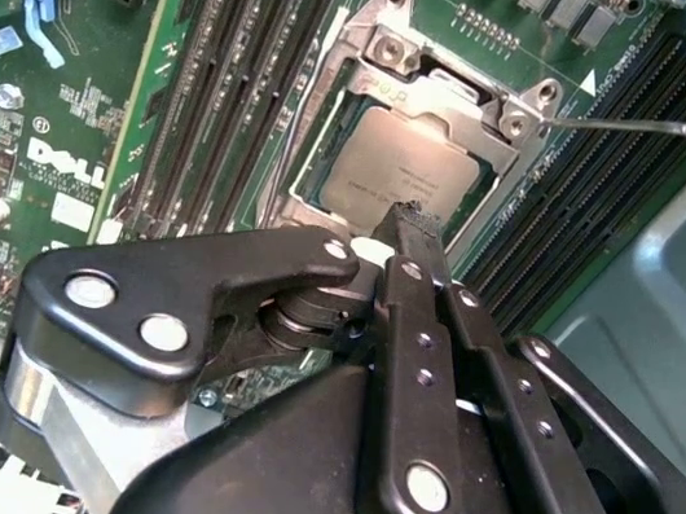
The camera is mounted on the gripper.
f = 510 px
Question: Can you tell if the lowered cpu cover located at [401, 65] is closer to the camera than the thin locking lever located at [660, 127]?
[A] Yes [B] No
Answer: B

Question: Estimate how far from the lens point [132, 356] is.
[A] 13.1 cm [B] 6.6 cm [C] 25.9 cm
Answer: B

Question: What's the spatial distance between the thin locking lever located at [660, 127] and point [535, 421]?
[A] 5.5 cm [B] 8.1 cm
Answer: B

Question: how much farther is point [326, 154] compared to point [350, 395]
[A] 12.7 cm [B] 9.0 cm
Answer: B

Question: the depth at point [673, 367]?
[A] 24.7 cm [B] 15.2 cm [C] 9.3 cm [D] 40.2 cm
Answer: B

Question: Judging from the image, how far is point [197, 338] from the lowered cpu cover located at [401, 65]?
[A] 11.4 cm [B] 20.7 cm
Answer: A

